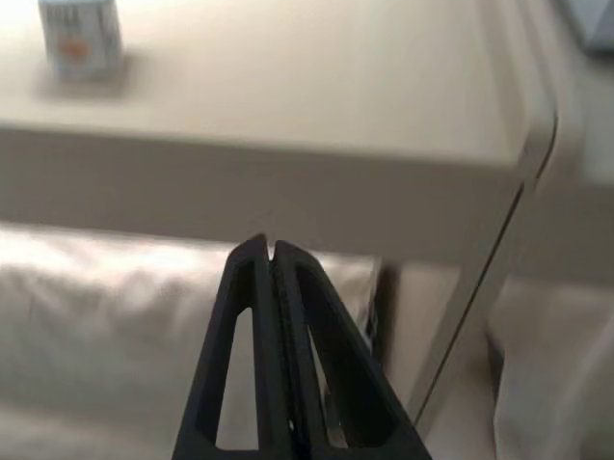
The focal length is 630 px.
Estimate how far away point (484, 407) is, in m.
0.802
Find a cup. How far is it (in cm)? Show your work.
Pixel: (79, 22)
Edges: (42, 26), (117, 16)
Size in the image = √((117 - 42)² + (26 - 16)²) = 76 px
Actual size ≈ 4.8 cm
Distance from the camera = focal length × actual size / size in the image = 630 × 4.8 / 76 = 39.8 cm
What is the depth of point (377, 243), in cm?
42.7
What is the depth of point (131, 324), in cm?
72.8
